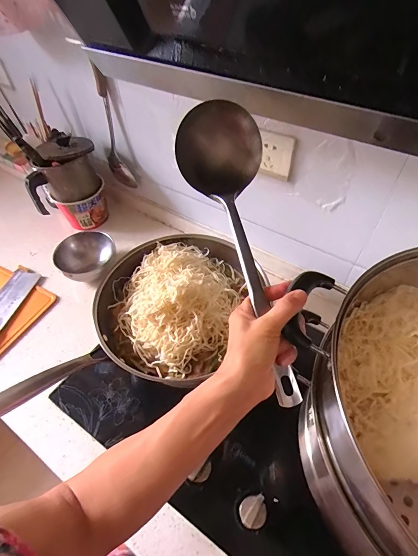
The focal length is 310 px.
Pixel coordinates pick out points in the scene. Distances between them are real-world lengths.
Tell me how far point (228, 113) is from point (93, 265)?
1.793 feet

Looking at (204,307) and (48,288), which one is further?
(48,288)

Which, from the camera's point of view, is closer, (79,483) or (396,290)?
(79,483)

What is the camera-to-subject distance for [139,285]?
1.990ft

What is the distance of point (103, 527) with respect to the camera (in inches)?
11.16

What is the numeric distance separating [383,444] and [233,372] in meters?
0.146

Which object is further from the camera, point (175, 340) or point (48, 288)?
point (48, 288)

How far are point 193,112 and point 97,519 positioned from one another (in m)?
0.435

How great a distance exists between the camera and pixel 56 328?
69.6 cm

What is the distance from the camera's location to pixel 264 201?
2.182 ft

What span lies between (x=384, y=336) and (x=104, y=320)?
45.2cm

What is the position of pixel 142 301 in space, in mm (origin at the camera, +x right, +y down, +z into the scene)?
(-113, 40, 538)

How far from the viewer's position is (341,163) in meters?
0.528

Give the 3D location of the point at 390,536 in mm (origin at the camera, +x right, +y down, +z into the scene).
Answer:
(167, 238, 289)

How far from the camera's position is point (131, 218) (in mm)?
959

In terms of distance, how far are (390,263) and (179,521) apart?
48.8 cm

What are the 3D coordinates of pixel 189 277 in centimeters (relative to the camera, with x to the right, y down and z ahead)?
(-3.4, 0.0, 55.5)

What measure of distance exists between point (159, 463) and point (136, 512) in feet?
0.162

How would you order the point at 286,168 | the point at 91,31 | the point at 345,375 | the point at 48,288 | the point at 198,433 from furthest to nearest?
1. the point at 48,288
2. the point at 286,168
3. the point at 91,31
4. the point at 345,375
5. the point at 198,433

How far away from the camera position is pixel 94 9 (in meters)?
0.393

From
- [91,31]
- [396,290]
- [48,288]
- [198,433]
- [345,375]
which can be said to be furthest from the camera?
[48,288]

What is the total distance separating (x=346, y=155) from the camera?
20.35 inches

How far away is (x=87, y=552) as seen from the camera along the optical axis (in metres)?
0.280
